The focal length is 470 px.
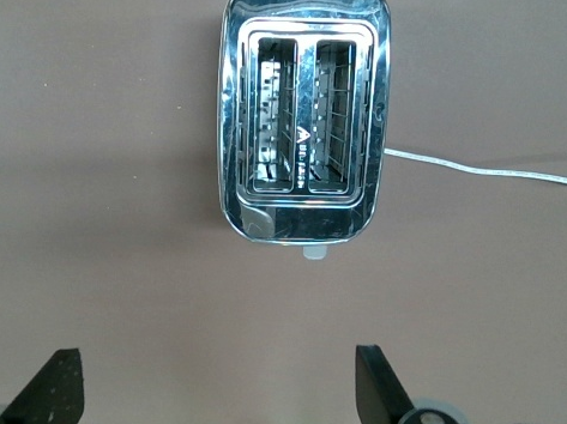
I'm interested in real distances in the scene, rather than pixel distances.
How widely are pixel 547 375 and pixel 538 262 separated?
181mm

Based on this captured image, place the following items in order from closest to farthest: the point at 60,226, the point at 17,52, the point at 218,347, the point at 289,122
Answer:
the point at 289,122 → the point at 17,52 → the point at 60,226 → the point at 218,347

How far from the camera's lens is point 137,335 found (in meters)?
0.663

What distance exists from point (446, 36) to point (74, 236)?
1.818ft

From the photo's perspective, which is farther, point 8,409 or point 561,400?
point 561,400

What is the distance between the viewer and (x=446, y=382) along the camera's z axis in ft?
2.358

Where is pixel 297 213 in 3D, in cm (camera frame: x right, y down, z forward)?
(1.3, 0.1, 44.4)

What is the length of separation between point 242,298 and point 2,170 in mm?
368

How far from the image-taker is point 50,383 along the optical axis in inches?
4.93

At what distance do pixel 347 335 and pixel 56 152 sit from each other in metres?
0.476

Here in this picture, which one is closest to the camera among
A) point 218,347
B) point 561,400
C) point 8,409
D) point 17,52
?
point 8,409

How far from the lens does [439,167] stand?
63.1 centimetres

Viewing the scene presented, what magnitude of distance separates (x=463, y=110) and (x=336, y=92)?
0.244m

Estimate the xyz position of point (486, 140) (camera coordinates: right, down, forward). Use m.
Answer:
(0.267, -0.095, 0.627)

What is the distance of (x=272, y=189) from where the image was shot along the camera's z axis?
440 mm

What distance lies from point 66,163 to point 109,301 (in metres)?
0.202

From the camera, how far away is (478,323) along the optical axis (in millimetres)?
697

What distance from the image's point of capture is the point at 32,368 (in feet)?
2.176

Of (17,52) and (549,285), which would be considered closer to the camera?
(17,52)

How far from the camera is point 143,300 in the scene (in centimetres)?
64.9

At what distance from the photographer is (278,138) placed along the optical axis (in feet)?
1.521

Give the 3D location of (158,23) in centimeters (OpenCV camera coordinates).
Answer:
(-15.5, -23.5, 55.5)

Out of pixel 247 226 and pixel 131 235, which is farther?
pixel 131 235
